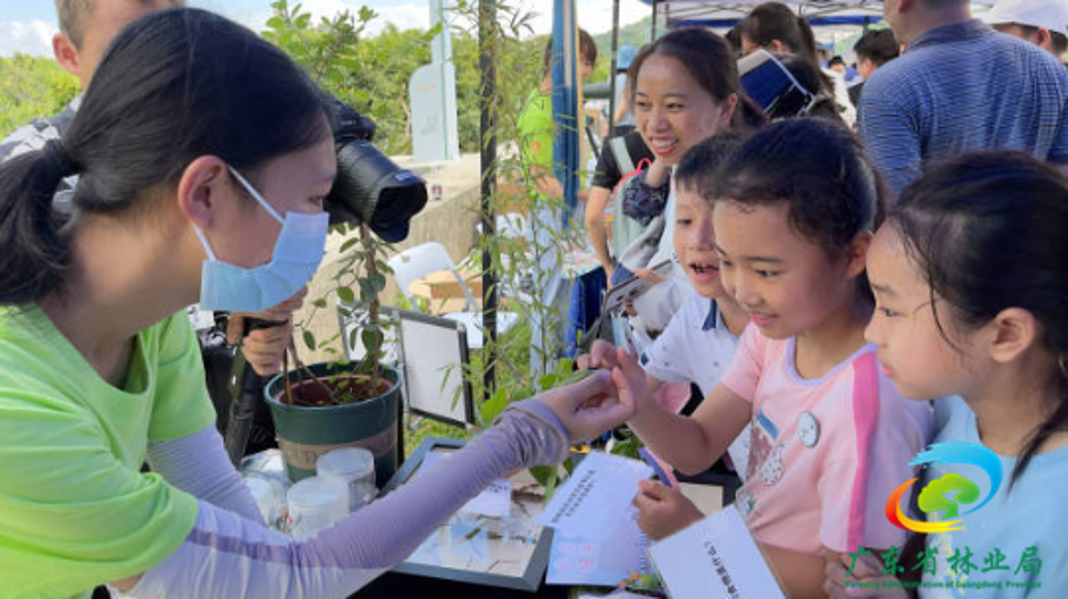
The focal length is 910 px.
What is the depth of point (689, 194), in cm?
116.6
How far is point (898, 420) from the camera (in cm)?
84.7
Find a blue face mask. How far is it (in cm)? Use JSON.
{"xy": [269, 275], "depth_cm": 90.3}
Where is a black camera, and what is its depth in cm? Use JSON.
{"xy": [370, 178], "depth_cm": 98.4}
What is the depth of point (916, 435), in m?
0.847
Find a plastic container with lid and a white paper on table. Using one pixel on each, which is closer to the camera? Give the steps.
Plastic container with lid: pixel (351, 473), depth: about 109.8 cm
White paper on table: pixel (594, 495), depth: about 98.6 cm
Comparison: 98.6 < 109.8
Answer: white paper on table
